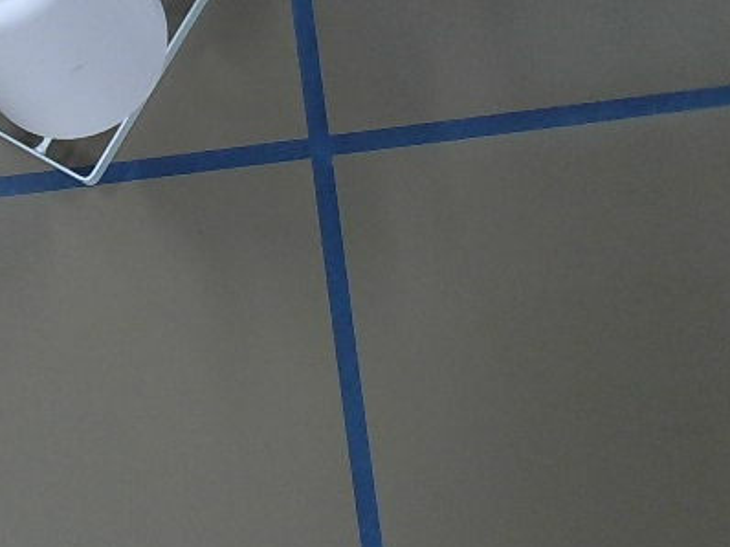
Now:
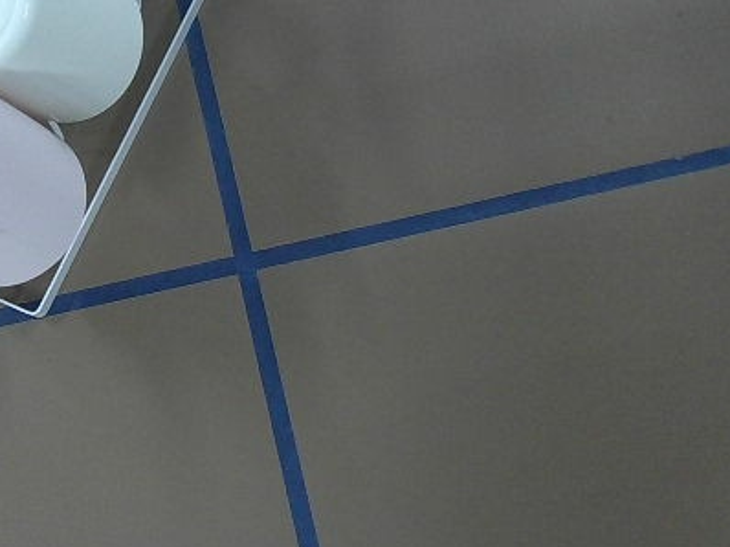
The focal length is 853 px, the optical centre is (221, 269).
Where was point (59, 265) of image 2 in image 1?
[117, 129]
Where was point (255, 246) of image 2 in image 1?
[333, 130]
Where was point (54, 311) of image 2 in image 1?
[106, 179]
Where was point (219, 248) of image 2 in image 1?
[293, 128]
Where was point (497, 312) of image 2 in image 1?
[590, 227]
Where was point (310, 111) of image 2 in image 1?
out of view
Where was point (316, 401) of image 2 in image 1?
[383, 303]
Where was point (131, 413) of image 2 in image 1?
[181, 298]
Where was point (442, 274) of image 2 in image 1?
[535, 179]
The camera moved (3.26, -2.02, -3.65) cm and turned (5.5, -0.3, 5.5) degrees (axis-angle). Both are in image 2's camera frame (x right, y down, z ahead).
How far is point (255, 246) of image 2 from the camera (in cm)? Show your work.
In image 1: (333, 130)
Lens distortion: small
With the camera's turn undone = (333, 130) rotated by (-5.5, 0.3, -5.5) degrees = (326, 203)
Parallax in x = 326 - 255 = 71 px
Pixels from centre = 326 - 221 = 105 px
Depth = (focal length * move right - pixels from centre * move ahead) / parallax = (853 * 3.26 - 105 * (-3.65)) / 71 = (2780.78 - (-383.25)) / 71 = 3164.03 / 71 = 44.6 cm
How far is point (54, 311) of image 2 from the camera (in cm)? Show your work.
In image 1: (106, 179)
Lens distortion: small
With the camera's turn undone = (106, 179) rotated by (-5.5, 0.3, -5.5) degrees = (107, 272)
Parallax in x = 107 - 54 = 53 px
Pixels from centre = 107 - 221 = -114 px
Depth = (focal length * move right - pixels from centre * move ahead) / parallax = (853 * 3.26 - (-114) * (-3.65)) / 53 = (2780.78 - 416.1) / 53 = 2364.68 / 53 = 44.6 cm
